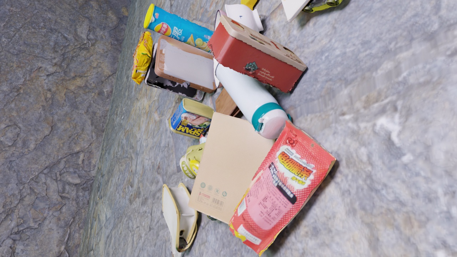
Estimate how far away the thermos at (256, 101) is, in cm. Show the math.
Edges: (219, 63), (276, 138)
Actual size across the line of sight ≈ 18.6 cm
Size in pixels = √((276 − 219)² + (138 − 63)²) = 94 px
Focal length ≈ 330 px
Depth = focal length × actual size ÷ size in pixels = 330 × 18.6 ÷ 94 = 65.3 cm
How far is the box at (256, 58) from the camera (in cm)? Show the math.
Edges: (212, 34), (299, 78)
Actual size across the line of sight ≈ 17.7 cm
Size in pixels = √((299 − 212)² + (78 − 34)²) = 97 px
Depth = focal length × actual size ÷ size in pixels = 330 × 17.7 ÷ 97 = 60.2 cm
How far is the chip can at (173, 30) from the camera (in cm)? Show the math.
Edges: (146, 14), (209, 38)
Actual size across the line of sight ≈ 20.2 cm
Size in pixels = √((209 − 146)² + (38 − 14)²) = 67 px
Depth = focal length × actual size ÷ size in pixels = 330 × 20.2 ÷ 67 = 99.5 cm
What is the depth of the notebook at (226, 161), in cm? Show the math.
Edges: (247, 120), (206, 214)
Actual size across the line of sight ≈ 20.5 cm
Size in pixels = √((247 − 206)² + (214 − 120)²) = 103 px
Depth = focal length × actual size ÷ size in pixels = 330 × 20.5 ÷ 103 = 65.7 cm
